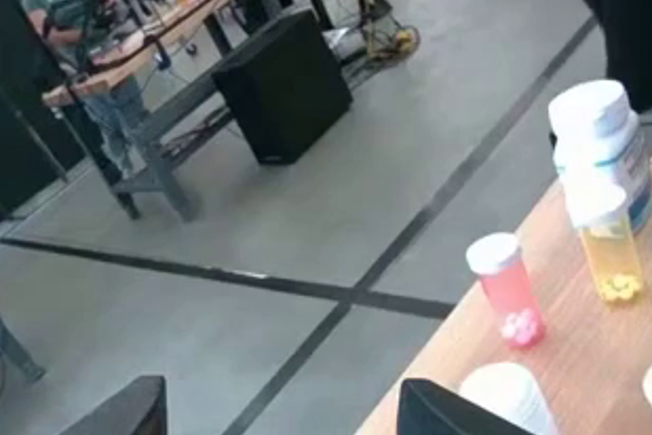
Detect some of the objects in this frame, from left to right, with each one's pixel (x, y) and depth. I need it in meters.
black computer tower: [283, 85]; 3.592 m
pink pill bottle: [496, 258]; 0.353 m
yellow pill bottle: [598, 210]; 0.343 m

